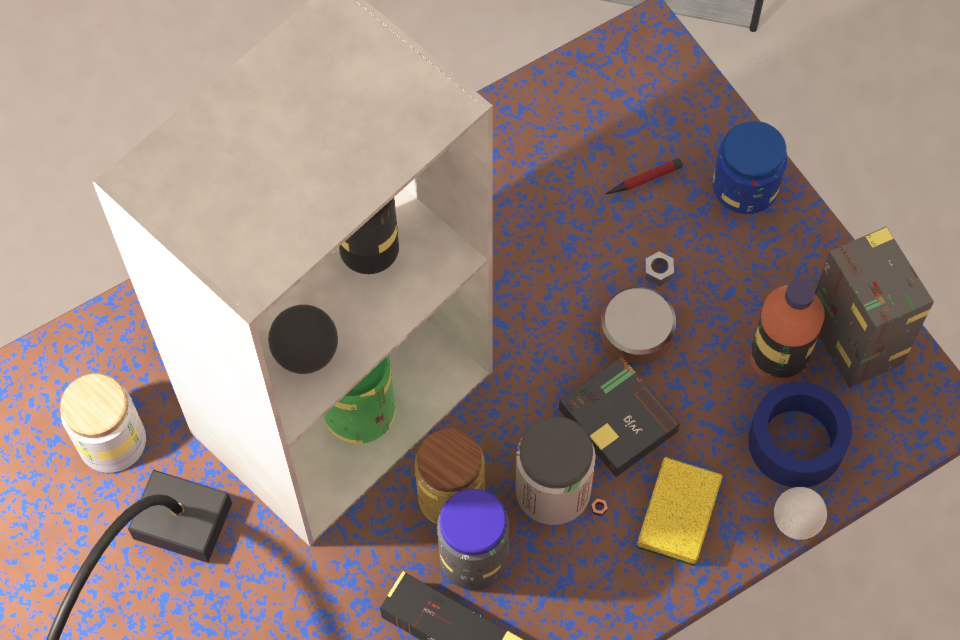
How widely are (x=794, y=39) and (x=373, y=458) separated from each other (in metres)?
1.56

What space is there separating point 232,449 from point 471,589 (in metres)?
0.30

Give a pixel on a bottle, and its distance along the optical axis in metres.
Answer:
(787, 332), 2.046 metres

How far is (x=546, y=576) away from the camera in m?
2.06

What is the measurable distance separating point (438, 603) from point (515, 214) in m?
0.49

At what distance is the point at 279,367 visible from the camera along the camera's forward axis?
1849mm

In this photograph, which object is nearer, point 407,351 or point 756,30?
point 407,351

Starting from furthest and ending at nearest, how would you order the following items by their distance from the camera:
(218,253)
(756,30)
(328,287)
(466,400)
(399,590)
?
(756,30) > (466,400) > (399,590) > (328,287) > (218,253)

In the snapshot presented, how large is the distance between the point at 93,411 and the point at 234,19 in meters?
1.50

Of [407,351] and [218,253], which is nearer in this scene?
[218,253]

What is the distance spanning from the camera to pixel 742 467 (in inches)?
83.22

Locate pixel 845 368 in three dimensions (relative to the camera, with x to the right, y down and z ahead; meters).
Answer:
(0.411, 0.054, 2.139)

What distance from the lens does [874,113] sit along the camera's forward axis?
10.810ft

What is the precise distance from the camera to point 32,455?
6.971ft

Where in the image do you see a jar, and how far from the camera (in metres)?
[750, 167], 2.166 metres

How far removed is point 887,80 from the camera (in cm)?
332.3

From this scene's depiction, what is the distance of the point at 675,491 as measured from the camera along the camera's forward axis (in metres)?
2.08

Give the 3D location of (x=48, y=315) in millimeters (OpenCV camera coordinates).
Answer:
(-712, -7, 3141)

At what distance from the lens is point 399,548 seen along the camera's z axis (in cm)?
207.7
